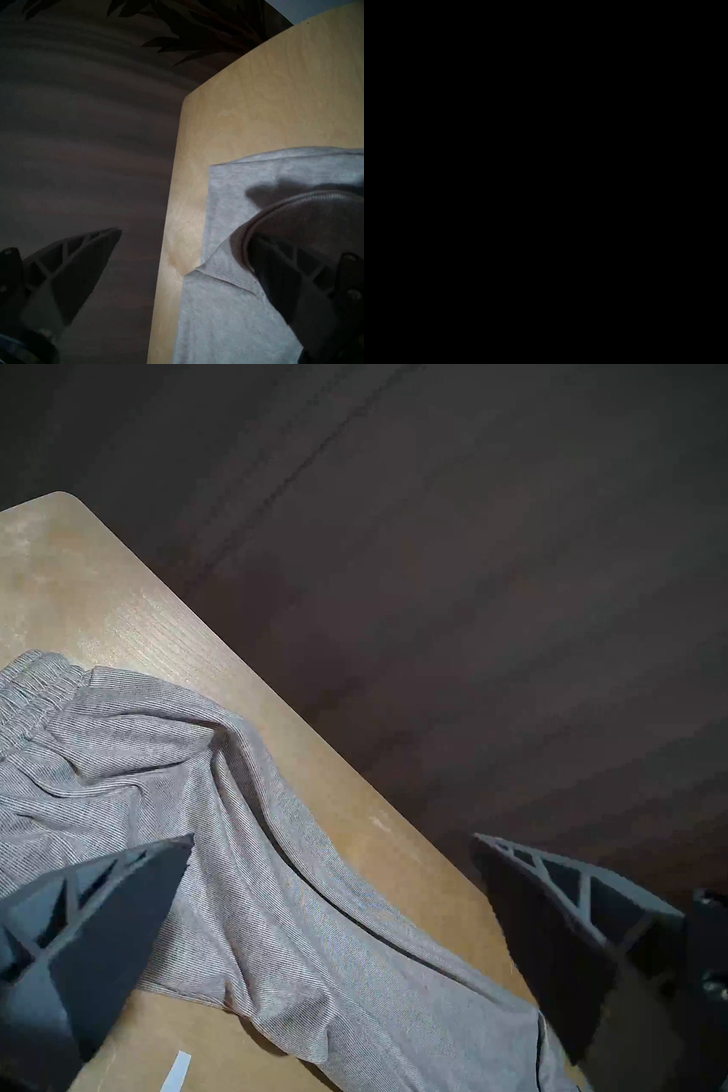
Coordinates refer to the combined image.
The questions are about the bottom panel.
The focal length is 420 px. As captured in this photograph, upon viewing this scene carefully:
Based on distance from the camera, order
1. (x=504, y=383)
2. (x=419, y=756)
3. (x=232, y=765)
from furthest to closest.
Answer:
(x=419, y=756) > (x=504, y=383) > (x=232, y=765)

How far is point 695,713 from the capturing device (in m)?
0.938

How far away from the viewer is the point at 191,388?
672 millimetres

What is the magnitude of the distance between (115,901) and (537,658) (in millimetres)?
976

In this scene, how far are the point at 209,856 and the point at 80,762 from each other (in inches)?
4.47

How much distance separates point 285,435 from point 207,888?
79.4 cm

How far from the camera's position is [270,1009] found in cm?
26.1

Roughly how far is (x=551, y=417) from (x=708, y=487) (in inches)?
12.87

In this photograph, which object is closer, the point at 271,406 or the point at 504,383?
the point at 504,383

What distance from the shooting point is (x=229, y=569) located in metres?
0.902

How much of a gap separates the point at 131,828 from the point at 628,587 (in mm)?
940

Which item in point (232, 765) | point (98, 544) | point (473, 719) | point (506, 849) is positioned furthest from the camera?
point (473, 719)

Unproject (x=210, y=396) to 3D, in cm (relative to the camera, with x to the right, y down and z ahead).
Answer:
(-28.3, -62.6, 68.3)

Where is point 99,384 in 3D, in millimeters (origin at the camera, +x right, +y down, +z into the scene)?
(-529, -702, 668)

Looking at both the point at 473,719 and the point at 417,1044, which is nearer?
the point at 417,1044

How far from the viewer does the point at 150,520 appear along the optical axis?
0.851 meters

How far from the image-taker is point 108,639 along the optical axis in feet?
1.061

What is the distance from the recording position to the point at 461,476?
2.375 feet

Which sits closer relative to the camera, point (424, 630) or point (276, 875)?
point (276, 875)

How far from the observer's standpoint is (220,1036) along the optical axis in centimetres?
25.7

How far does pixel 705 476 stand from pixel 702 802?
2.905 ft

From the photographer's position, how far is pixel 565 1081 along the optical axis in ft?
1.948

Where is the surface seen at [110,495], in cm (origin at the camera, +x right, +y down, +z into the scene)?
(-56.3, -52.2, 82.1)
